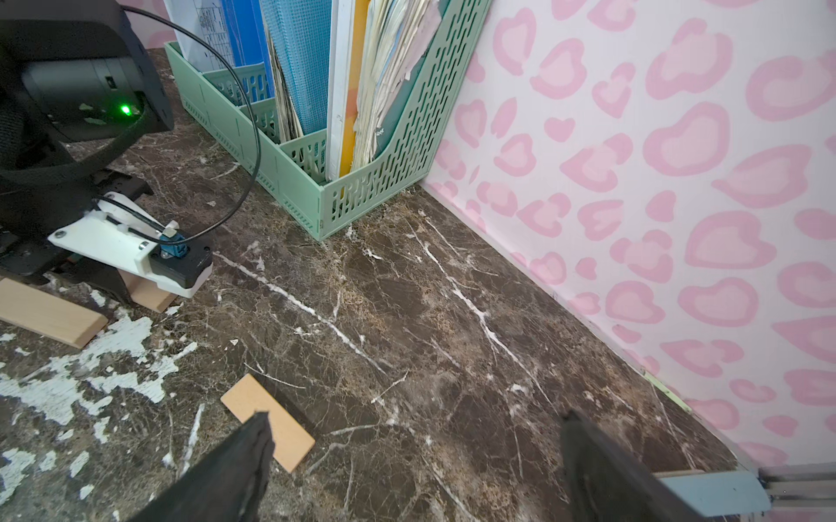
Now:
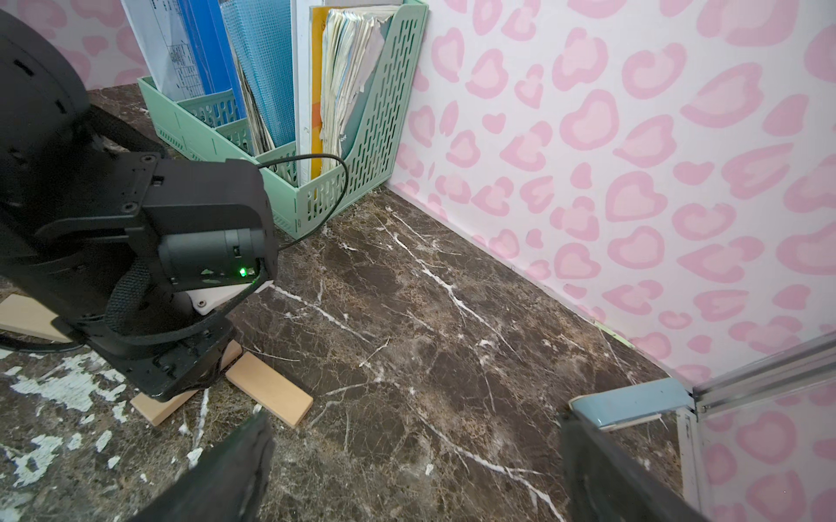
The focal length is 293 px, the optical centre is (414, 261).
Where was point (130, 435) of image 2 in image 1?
[108, 460]
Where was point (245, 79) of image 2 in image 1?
[275, 54]
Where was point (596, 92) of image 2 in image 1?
[704, 105]
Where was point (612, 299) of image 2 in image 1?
[672, 352]
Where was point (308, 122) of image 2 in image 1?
[341, 109]
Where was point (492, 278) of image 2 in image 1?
[531, 308]
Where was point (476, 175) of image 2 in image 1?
[527, 186]
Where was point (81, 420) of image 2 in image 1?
[58, 436]
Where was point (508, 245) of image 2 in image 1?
[553, 270]
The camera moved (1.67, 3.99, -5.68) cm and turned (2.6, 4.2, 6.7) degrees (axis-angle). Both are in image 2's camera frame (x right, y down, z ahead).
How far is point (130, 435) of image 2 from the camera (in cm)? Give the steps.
Same point in image 1: (108, 460)
Lens distortion: small, but non-square pixels can throw off triangulation
Depth by eye ~ 26.5 cm
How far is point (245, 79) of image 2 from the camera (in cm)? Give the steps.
Same point in image 1: (275, 54)
Lens distortion: small, but non-square pixels can throw off triangulation
Depth by eye ~ 38.4 cm
